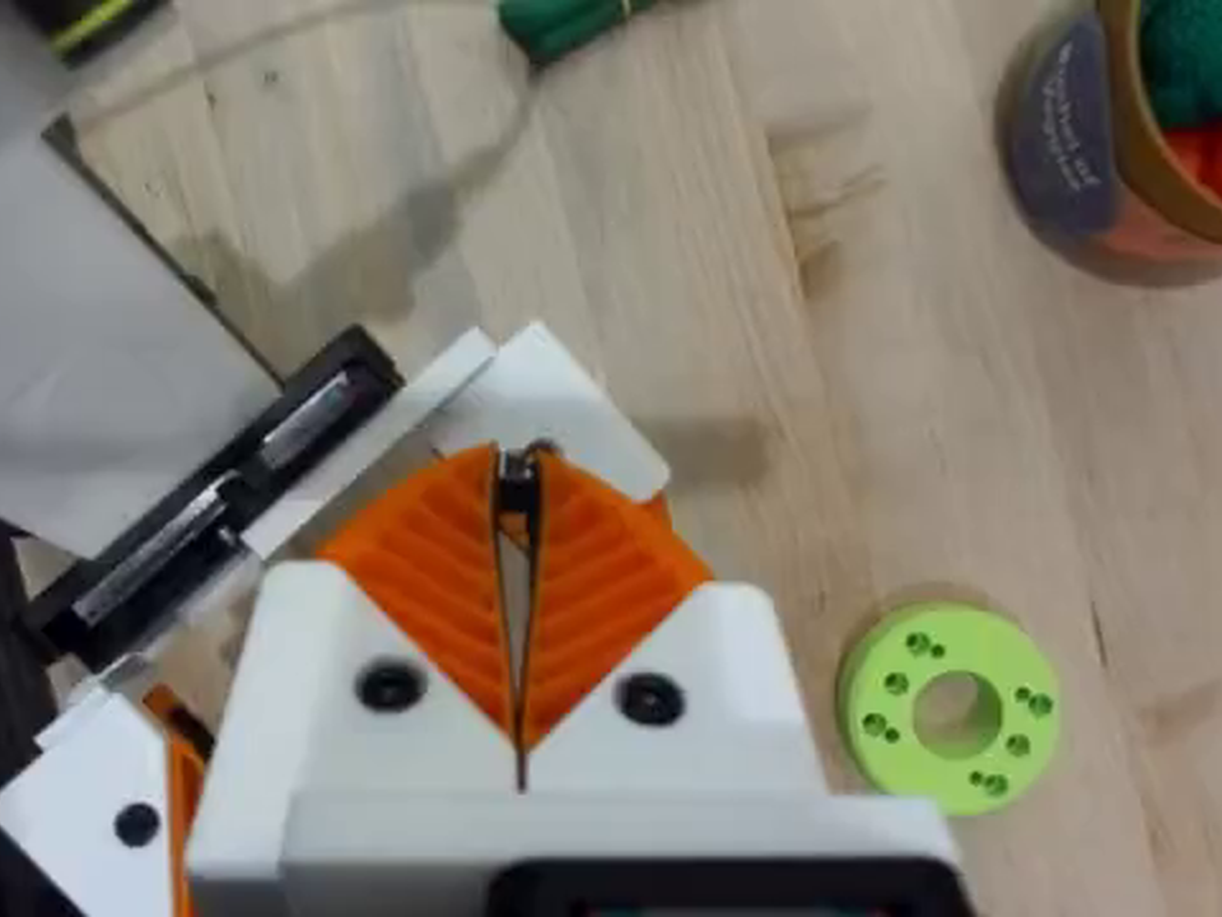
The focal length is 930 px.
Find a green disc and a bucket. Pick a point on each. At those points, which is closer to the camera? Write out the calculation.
Green disc: at (966, 765), depth ≈ 39.0 cm
Bucket: at (1108, 192), depth ≈ 33.9 cm
Comparison: 33.9 < 39.0
Answer: bucket
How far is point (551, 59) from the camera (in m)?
0.398
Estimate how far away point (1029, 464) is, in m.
0.406
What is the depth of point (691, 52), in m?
0.399
